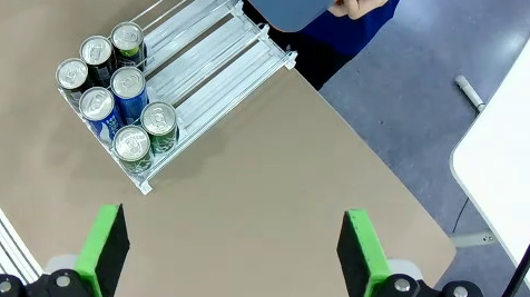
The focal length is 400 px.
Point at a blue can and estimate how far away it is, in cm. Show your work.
Pixel: (127, 81)
Opposite edges: (116, 99), (145, 89)
Size in the image = sqrt((145 - 116)^2 + (99 - 89)^2) = 31 px
Actual size ≈ 4.4 cm
Distance from the camera = focal length * actual size / size in the image = 400 * 4.4 / 31 = 56.8 cm
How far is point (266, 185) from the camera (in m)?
0.687
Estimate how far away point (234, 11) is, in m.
0.794
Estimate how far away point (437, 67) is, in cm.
192.9
